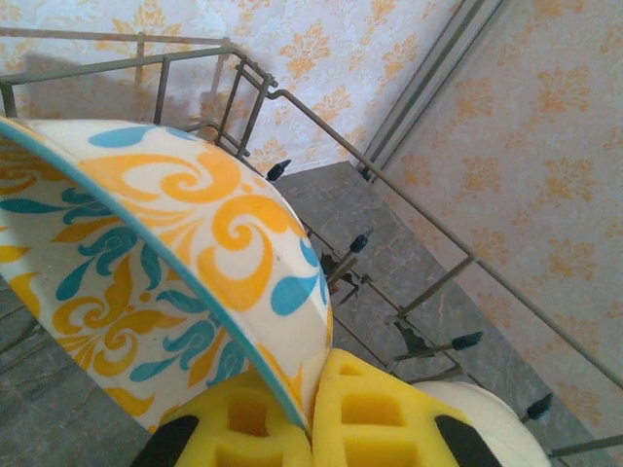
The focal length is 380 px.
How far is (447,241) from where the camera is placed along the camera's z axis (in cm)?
54.0

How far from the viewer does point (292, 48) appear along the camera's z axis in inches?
12.71

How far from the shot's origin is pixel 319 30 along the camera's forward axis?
12.86 inches

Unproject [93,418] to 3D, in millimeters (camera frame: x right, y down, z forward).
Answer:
(-143, 122, 243)

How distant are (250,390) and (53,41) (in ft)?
0.774

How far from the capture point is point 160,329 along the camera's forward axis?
146 mm

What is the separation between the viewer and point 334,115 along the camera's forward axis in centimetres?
44.1

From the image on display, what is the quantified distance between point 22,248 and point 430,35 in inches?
17.66

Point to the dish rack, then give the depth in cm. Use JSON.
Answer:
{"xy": [419, 208], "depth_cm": 24.8}

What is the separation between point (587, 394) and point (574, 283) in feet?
0.471

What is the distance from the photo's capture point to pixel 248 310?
0.060 metres

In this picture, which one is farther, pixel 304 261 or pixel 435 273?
pixel 435 273

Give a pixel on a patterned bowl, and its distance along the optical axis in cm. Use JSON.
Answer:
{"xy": [166, 244], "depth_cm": 5.5}

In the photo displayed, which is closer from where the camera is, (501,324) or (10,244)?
(10,244)

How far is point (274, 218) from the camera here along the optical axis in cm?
7.7

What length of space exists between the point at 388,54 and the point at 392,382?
16.12 inches

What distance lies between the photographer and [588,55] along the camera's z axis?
1.225 ft

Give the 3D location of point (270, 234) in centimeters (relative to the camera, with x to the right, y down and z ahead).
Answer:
(-0.9, 0.1, 7.3)

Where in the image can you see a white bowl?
(487, 432)

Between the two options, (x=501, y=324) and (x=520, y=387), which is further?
(x=501, y=324)
